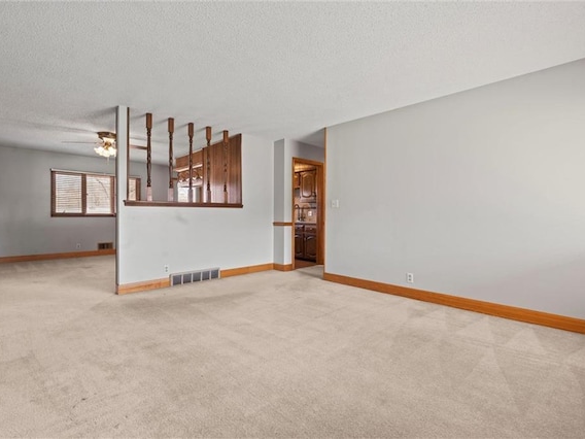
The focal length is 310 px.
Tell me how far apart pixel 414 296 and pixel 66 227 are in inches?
305

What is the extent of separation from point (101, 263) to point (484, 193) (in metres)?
7.13

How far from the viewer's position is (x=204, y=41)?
261 centimetres

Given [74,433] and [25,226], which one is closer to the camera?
[74,433]

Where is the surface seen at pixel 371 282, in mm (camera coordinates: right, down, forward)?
(1132, 911, 4531)

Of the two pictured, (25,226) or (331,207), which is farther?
(25,226)

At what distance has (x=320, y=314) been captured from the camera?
3366mm

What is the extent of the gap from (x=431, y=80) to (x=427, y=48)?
695 millimetres

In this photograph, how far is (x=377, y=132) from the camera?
14.6ft

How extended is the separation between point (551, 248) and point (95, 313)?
4.70 m

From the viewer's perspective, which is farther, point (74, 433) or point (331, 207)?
point (331, 207)

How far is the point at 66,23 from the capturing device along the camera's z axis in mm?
2363

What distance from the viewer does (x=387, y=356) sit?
240cm

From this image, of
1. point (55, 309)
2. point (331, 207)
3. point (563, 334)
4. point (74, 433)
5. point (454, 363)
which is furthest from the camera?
point (331, 207)

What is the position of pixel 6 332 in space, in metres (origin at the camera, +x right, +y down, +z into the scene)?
(-2.56, 1.01, 2.81)

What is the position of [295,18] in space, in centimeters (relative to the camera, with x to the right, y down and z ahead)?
(2, -147, 230)

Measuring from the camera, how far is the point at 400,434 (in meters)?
1.55

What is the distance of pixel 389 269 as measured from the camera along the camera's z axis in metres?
4.33

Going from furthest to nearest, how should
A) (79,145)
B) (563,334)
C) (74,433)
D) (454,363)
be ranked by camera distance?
1. (79,145)
2. (563,334)
3. (454,363)
4. (74,433)

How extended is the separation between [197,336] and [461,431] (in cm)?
205

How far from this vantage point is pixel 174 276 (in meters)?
4.75

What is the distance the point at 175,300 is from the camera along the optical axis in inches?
154

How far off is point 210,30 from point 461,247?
11.1 ft
